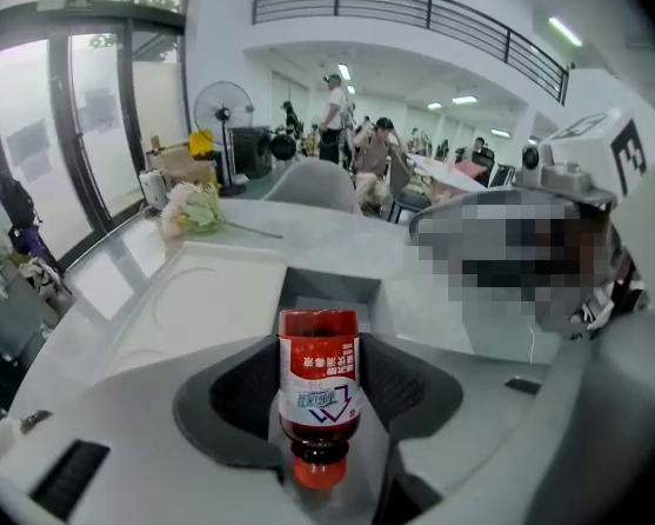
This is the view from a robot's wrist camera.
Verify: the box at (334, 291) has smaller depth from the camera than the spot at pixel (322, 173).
yes
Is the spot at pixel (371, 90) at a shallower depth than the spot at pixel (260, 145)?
no
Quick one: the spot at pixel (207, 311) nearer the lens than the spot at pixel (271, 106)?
yes
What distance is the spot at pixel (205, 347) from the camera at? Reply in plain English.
In camera coordinates, the spot at pixel (205, 347) has a depth of 12cm.
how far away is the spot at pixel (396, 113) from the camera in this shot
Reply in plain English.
The depth of the spot at pixel (396, 113) is 479cm.
